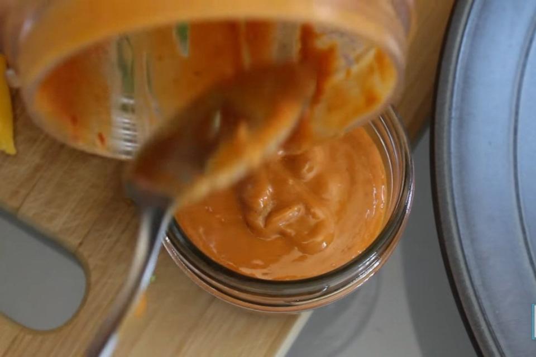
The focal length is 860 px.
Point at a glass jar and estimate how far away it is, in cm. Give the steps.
Location: (330, 280)
Endpoints: (221, 298), (412, 184)
Apparent span = √((412 − 221)² + (298 − 184)²) = 222 px
Physical span ≈ 7.4 cm
Distance from the camera = focal length × physical span / apparent span = 860 × 7.4 / 222 = 28.7 cm
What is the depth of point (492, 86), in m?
0.314
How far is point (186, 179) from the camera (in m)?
0.236
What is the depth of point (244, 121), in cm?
24.8
